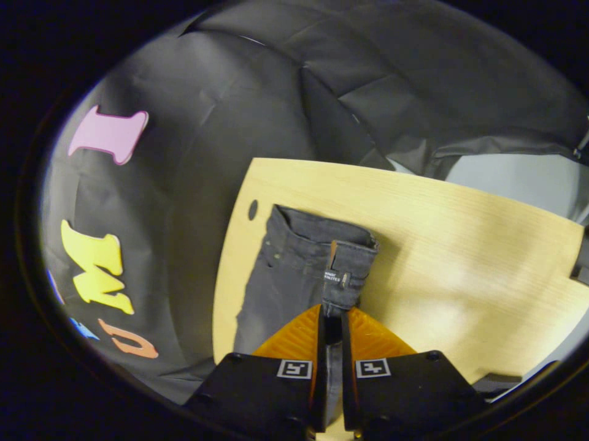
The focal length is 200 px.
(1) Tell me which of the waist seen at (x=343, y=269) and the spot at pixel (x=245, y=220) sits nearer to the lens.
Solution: waist seen at (x=343, y=269)
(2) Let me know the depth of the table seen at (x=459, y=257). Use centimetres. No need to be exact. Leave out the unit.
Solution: 13
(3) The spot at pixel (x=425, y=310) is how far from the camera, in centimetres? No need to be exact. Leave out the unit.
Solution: 15
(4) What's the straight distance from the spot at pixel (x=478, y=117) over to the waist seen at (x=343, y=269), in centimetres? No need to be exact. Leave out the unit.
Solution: 88
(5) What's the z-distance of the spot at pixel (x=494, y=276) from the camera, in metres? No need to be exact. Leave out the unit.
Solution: 0.10
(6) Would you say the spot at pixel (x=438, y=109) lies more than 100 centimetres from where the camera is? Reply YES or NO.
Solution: NO
